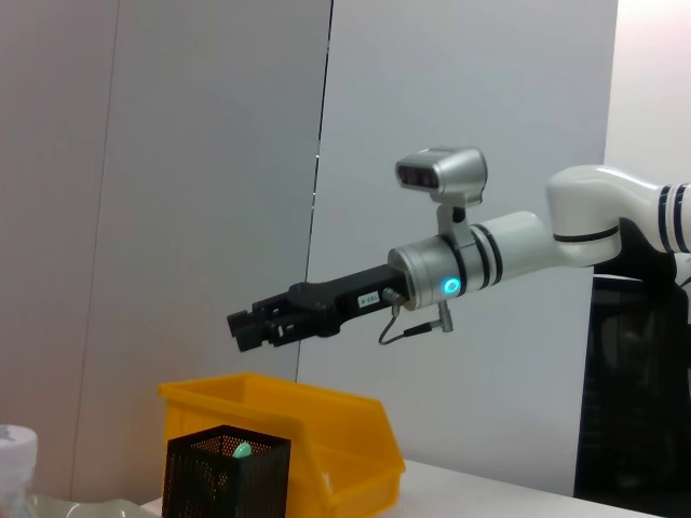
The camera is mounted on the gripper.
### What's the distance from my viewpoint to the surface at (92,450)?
64.8 centimetres

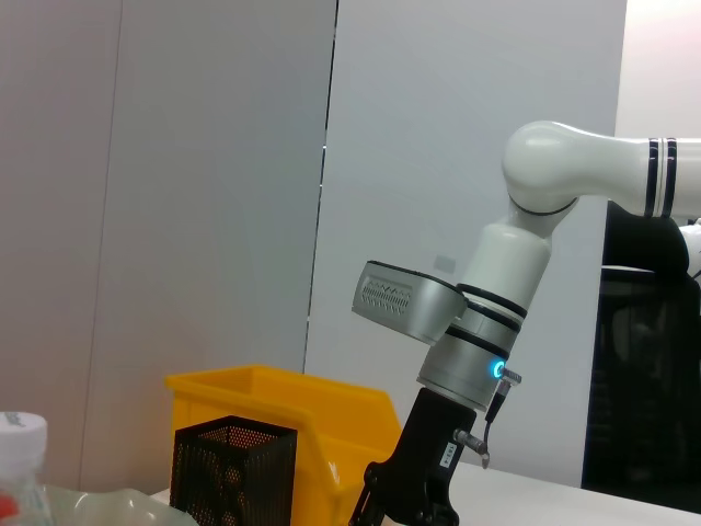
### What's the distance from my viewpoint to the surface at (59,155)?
59.3 centimetres

